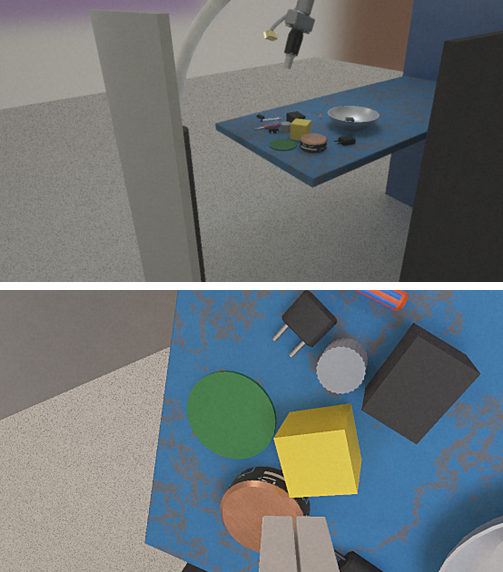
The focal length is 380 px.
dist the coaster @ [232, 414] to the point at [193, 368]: 56 millimetres
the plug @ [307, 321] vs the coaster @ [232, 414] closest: the plug
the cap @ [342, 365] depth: 277 millimetres
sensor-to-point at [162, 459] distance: 411 millimetres
